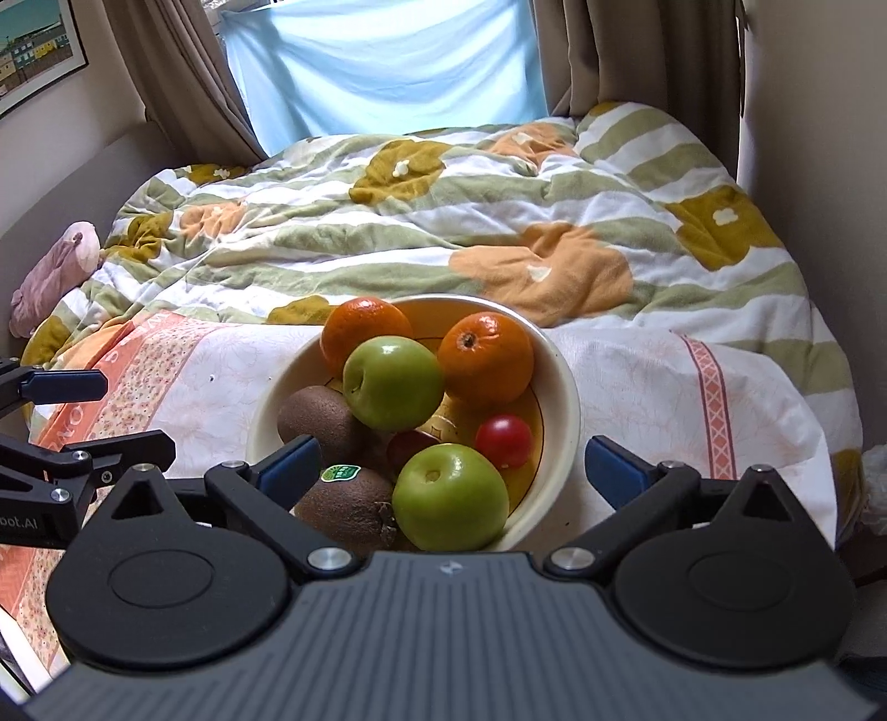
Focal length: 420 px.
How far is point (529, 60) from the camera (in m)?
1.12
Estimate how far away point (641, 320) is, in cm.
51.7
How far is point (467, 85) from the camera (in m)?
1.23
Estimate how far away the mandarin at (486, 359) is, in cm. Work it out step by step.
Physical size ≈ 5.5 cm
Edges: (475, 313), (498, 405)
Size in pixels = √((498 - 475)² + (405 - 313)²) = 95 px
Distance = focal length · physical size / size in pixels = 420 · 5.5 / 95 = 24.3 cm
